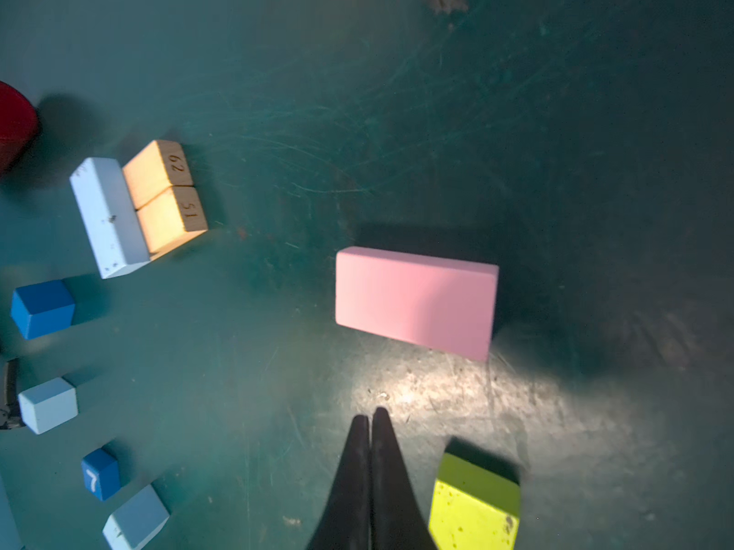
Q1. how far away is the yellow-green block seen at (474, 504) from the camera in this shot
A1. approx. 0.122 metres

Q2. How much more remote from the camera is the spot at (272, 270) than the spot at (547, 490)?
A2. approx. 0.038 metres

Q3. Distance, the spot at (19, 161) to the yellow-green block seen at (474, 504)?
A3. approx. 0.424 metres

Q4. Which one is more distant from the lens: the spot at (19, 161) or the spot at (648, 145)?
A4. the spot at (19, 161)

